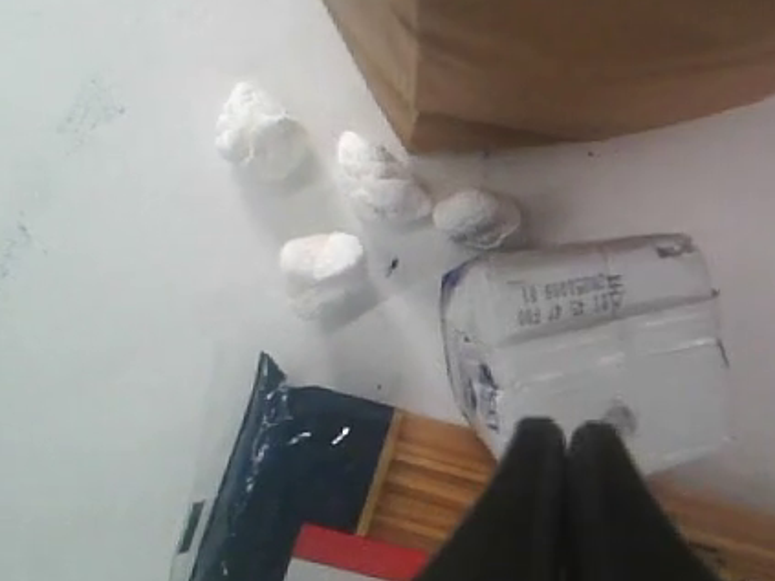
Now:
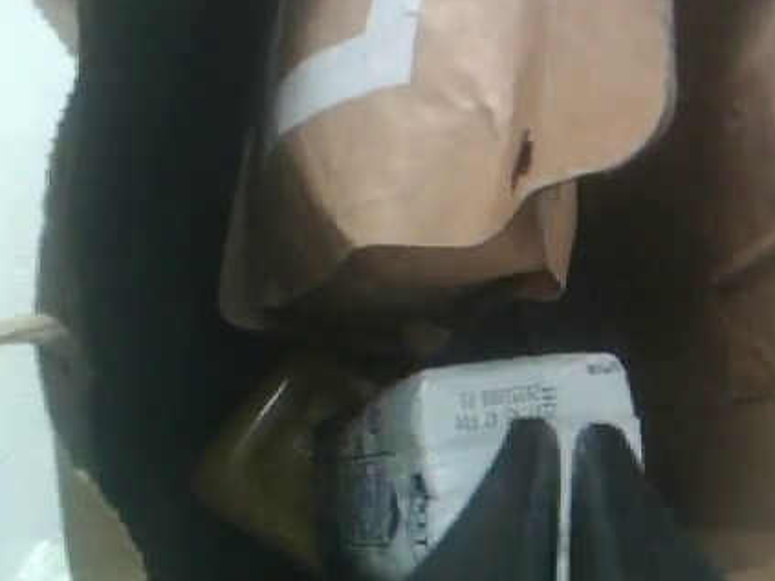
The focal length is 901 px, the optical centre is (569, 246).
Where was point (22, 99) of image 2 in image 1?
out of view
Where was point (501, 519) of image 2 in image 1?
on the gripper
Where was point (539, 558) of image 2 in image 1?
on the gripper
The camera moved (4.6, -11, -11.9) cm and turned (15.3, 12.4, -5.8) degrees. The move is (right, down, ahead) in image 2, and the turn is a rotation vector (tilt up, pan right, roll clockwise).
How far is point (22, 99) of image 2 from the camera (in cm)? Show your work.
Same point in image 1: out of view, so can't triangulate
Estimated depth: about 38.6 cm
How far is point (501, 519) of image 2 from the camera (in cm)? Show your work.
Same point in image 1: it moves with the camera, so can't triangulate
Estimated depth: about 9.0 cm
